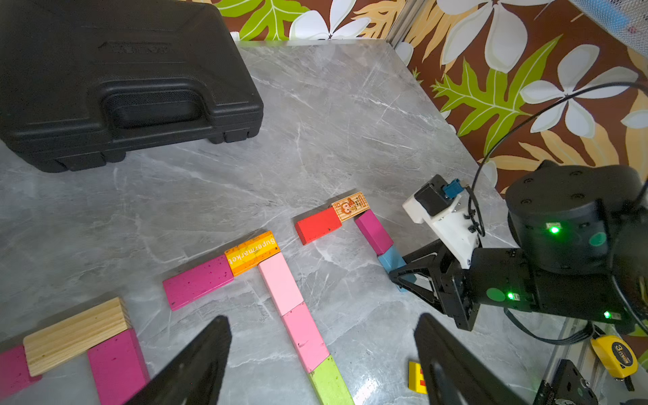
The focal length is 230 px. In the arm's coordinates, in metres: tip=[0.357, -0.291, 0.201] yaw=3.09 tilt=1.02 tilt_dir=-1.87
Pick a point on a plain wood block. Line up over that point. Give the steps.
Plain wood block: at (75, 334)
Spot straight below the gripper: (258, 331)
Offset right in the image ≈ -0.150 m
Offset up in the image ≈ -0.003 m
Image right, in the arm's axes = (cos(yaw), sin(yaw)) = (cos(3.09), sin(3.09)) = (-0.999, 0.052)
Image up, in the arm's axes = (-sin(yaw), cos(yaw)) = (-0.052, -0.999)
Move = offset right × image right + offset up × image up = -0.150 × (-0.999, 0.052) + (-0.003) × (-0.052, -0.999) = (0.150, -0.005) m
Target = tip + move = (0.357, -0.291) + (0.150, -0.005) = (0.507, -0.296) m
Distance to move = √(0.150² + (-0.005)²) = 0.150 m
Already lined up (within 0.02 m)? 0.150 ≥ 0.02, so no
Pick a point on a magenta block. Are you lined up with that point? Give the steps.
Magenta block: at (198, 282)
Spot straight below the gripper: (258, 331)
Offset right in the image ≈ -0.068 m
Offset up in the image ≈ 0.042 m
Image right, in the arm's axes = (cos(yaw), sin(yaw)) = (cos(3.09), sin(3.09)) = (-0.999, 0.052)
Image up, in the arm's axes = (-sin(yaw), cos(yaw)) = (-0.052, -0.999)
Move = offset right × image right + offset up × image up = -0.068 × (-0.999, 0.052) + 0.042 × (-0.052, -0.999) = (0.066, -0.045) m
Target = tip + move = (0.357, -0.291) + (0.066, -0.045) = (0.423, -0.336) m
Distance to move = √(0.066² + (-0.045)²) = 0.080 m
Lined up (within 0.02 m)? 0.080 ≥ 0.02, so no
